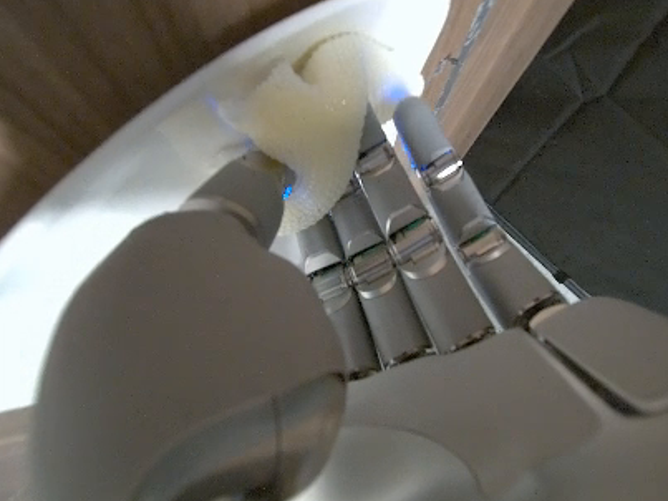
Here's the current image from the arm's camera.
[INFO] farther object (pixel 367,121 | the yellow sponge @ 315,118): Pixel 367,121
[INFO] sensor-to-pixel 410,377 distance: 2.6 inches
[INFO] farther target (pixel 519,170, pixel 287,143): Pixel 519,170
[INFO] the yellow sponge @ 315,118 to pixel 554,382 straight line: 3.1 inches
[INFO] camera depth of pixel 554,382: 2.3 inches
